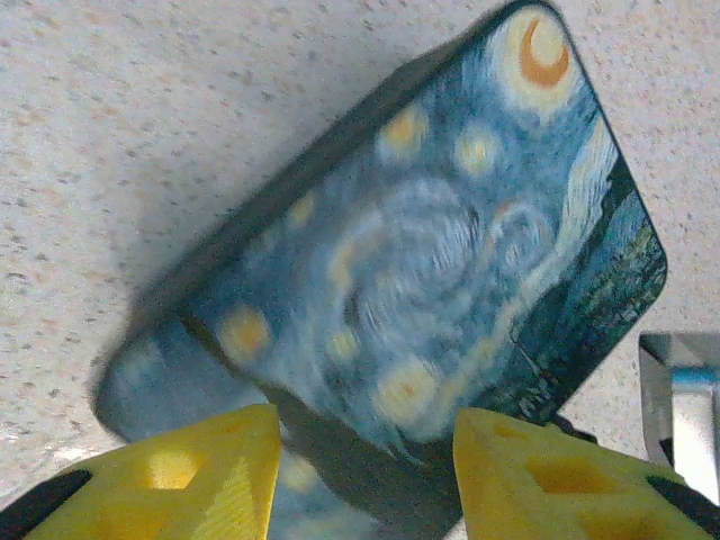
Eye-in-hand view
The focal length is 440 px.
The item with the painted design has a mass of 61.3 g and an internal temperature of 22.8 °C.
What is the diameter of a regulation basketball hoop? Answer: 18 inches (about 46 cm)
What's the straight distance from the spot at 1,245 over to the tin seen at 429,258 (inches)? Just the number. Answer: 5.8
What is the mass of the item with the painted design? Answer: Its mass is 61.3 g.
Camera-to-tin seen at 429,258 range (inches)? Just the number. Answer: 5.1
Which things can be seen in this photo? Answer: There is a box with a swirling night-sky painting on it, part of a silvery object at the right edge, two yellow gripper fingers and a speckled surface.
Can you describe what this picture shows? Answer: A gripper's two yellow fingers reach toward a rounded rectangular box decorated with a Starry Night-style painting, lying on a pale speckled surface.
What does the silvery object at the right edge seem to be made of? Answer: It seems to be made of shiny metal.
